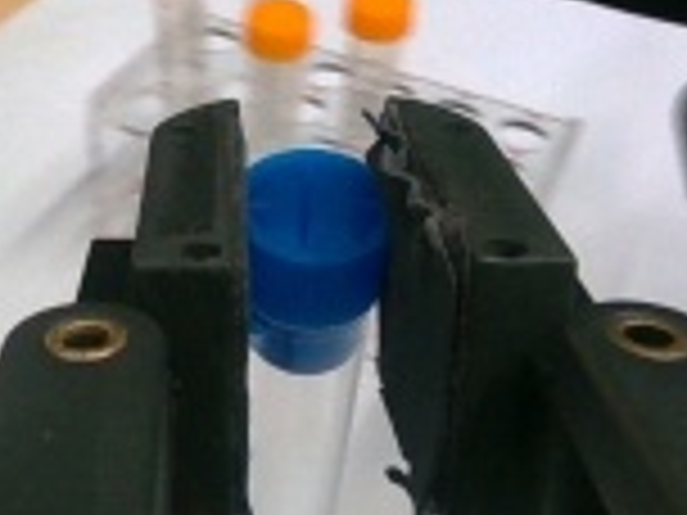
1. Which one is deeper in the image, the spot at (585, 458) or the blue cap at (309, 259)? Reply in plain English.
Probably the blue cap at (309, 259).
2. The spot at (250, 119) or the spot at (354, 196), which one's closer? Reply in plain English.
the spot at (354, 196)
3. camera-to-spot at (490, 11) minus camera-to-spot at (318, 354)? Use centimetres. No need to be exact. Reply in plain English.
The gap is 44 cm.
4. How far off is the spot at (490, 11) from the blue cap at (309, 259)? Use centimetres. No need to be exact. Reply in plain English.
The distance is about 47 cm.
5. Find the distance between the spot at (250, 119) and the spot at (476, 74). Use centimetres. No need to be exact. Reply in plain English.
roughly 20 cm
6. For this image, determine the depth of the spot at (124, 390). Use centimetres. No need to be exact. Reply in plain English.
It's about 6 cm away.
